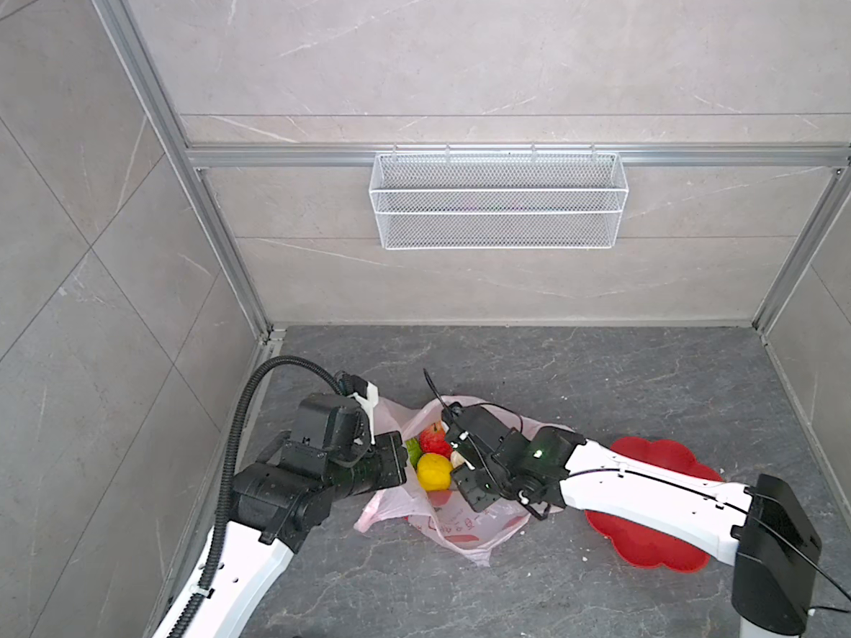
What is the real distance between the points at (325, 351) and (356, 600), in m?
0.560
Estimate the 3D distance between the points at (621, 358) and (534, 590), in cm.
54.7
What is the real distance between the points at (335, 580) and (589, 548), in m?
0.427
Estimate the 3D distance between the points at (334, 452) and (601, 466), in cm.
28.1
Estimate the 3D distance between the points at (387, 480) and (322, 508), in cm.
13.0
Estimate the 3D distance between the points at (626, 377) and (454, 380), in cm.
37.1
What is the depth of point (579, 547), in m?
0.897
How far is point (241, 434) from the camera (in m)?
0.502
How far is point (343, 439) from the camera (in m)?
0.555
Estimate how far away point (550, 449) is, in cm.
58.7
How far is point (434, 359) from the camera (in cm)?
117.1
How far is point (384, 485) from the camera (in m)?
0.642
